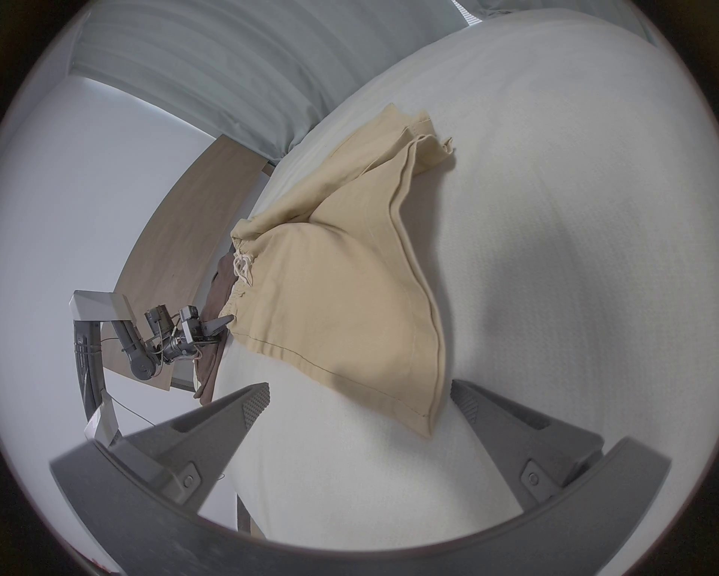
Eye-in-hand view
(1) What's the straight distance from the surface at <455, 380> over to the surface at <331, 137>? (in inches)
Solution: 23.6
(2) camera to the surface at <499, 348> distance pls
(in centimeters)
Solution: 7.3
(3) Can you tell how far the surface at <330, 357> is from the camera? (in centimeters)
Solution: 14.5
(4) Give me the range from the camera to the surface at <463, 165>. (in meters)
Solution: 0.119
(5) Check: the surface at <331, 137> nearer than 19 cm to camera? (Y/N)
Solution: N
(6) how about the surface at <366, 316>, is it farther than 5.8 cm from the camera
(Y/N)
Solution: Y
